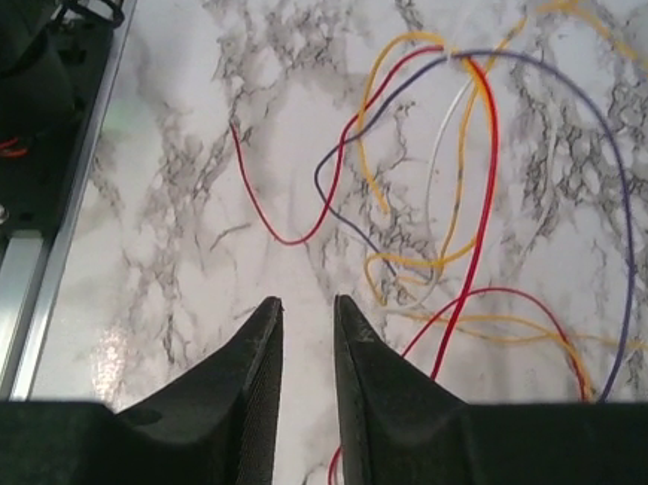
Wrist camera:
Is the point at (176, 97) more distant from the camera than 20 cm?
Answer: Yep
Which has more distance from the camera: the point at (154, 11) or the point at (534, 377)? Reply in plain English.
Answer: That's the point at (154, 11).
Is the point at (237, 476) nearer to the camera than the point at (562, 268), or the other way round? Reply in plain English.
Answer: The point at (237, 476) is closer.
